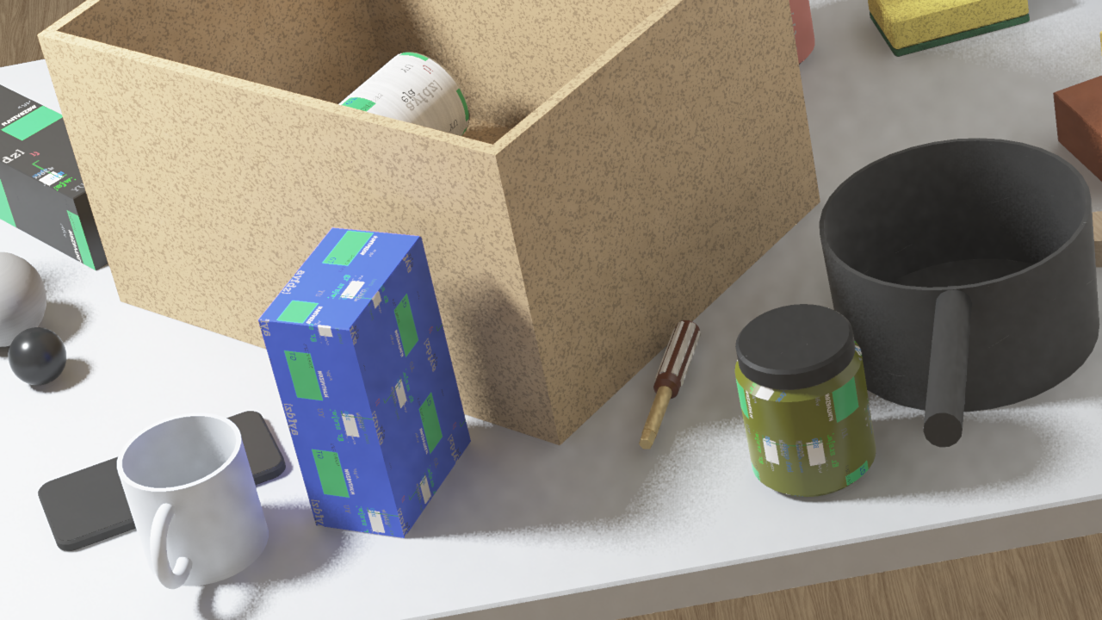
| the screwdriver at (671,376) range from camera | 2.03 m |
| the pot at (961,240) range from camera | 2.09 m |
| the spot at (964,191) range from camera | 2.07 m |
| the mug at (193,499) range from camera | 1.93 m |
| the spot at (493,418) range from camera | 2.04 m |
| the ball at (37,356) range from camera | 2.15 m |
